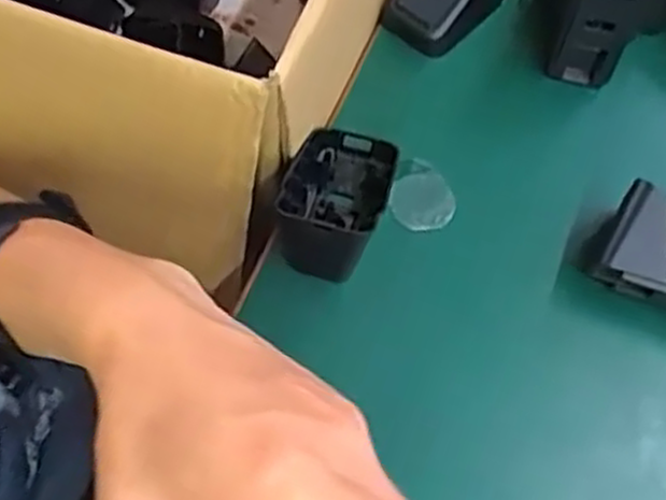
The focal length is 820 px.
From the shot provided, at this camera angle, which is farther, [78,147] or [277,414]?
[78,147]

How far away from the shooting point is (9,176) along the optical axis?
37.4 cm

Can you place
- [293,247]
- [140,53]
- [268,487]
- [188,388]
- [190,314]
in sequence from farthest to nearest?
[293,247] > [140,53] > [190,314] > [188,388] > [268,487]

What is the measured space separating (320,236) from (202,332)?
98 millimetres

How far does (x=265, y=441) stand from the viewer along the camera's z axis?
22.2cm

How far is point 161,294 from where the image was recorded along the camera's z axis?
272mm

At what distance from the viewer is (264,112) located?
0.330 m

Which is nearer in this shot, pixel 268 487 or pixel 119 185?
pixel 268 487

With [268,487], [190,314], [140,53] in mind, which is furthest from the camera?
[140,53]

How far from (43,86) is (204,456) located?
0.199 meters

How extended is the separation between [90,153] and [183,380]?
0.523 ft

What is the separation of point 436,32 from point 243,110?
0.425 ft

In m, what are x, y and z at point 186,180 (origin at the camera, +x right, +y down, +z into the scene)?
(-0.065, -0.031, 0.361)

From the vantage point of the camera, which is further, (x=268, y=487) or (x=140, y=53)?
(x=140, y=53)

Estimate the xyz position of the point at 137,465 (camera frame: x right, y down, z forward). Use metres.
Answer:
(-0.057, 0.062, 0.237)

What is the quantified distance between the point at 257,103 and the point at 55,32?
0.089m

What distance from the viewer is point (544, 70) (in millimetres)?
416

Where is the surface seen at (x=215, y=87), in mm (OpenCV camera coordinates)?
(-47, -64, 325)

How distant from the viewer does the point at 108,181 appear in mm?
368

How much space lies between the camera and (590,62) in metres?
0.404

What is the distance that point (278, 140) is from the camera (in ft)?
1.184

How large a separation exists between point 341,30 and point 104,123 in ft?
0.604

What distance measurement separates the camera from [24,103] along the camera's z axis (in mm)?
354
